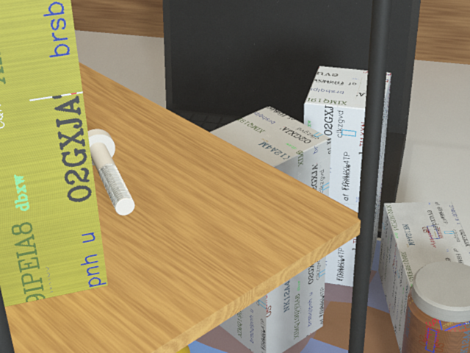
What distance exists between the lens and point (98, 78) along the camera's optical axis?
67.0cm

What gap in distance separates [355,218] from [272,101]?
1.914 ft

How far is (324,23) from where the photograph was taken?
3.346 feet

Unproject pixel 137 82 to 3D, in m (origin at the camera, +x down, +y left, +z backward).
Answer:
(-0.131, 0.136, -1.213)

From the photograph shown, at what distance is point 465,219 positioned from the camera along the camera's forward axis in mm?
926

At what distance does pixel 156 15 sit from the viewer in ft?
4.33

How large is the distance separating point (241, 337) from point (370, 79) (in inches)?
14.73

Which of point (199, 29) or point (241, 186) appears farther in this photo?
point (199, 29)

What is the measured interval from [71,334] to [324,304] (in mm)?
420

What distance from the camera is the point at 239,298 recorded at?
0.45 meters

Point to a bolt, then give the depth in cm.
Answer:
(109, 170), 52.6 cm

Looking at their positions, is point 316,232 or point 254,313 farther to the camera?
point 254,313

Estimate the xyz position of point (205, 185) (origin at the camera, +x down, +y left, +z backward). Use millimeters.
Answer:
(6, 19, -541)

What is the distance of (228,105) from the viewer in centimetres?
109.8

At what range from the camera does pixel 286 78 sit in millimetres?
1062

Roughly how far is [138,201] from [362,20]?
0.56 metres

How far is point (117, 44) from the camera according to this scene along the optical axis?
4.340 ft

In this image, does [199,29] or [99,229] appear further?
[199,29]
